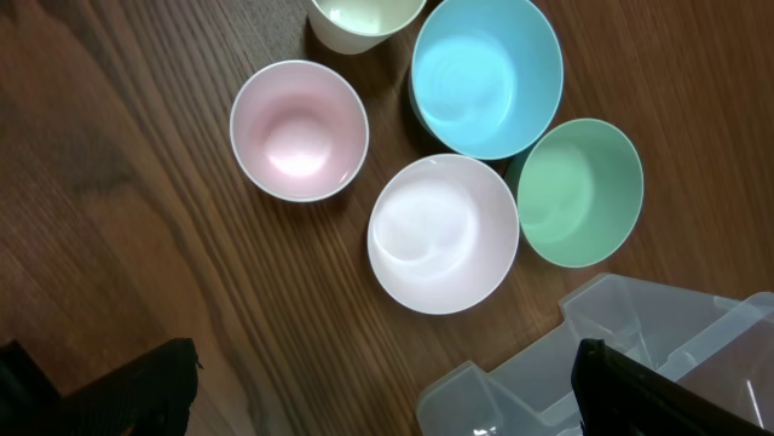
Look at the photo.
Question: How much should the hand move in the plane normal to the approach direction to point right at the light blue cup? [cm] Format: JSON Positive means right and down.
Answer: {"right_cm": 8.3, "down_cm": -4.0}

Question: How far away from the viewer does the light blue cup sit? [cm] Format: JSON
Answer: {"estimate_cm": 32.4}

